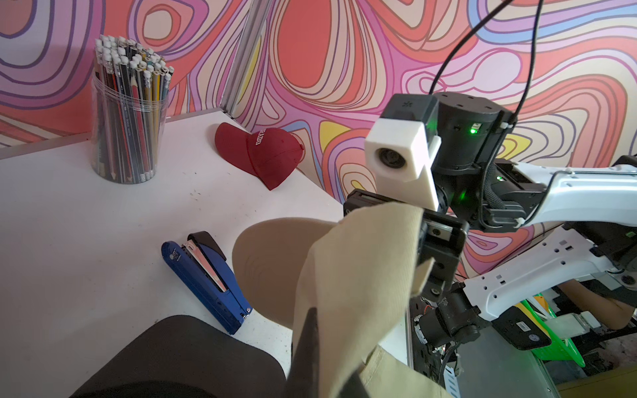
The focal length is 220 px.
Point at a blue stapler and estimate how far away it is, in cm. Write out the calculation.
Position in the image: (195, 260)
Edge pixels: (184, 244), (247, 315)
Size in the image = √((247 - 184)² + (315 - 244)²) = 95 px
True size ≈ 13.4 cm
Depth = focal length × true size / size in the image = 220 × 13.4 / 95 = 31.0 cm
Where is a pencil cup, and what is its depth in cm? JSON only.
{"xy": [129, 119], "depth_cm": 31.1}
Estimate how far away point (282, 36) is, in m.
0.628
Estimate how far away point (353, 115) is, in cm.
65.7
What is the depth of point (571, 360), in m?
0.689
